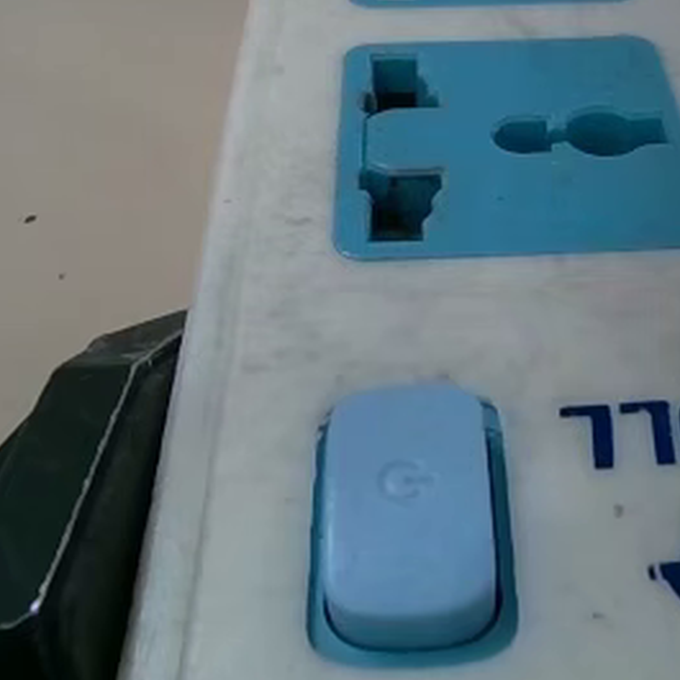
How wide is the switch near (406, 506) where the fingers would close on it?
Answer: 1.1 cm
